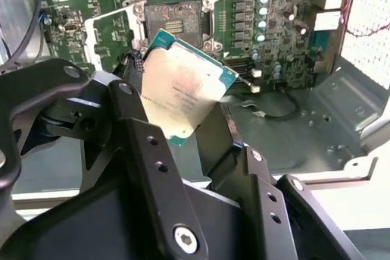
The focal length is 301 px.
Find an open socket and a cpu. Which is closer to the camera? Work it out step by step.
Open socket: at (173, 19), depth: about 31.6 cm
Cpu: at (184, 94), depth: about 15.3 cm
Comparison: 15.3 < 31.6
Answer: cpu
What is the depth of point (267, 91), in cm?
36.3
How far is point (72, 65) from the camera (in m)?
0.111
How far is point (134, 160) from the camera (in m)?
0.081
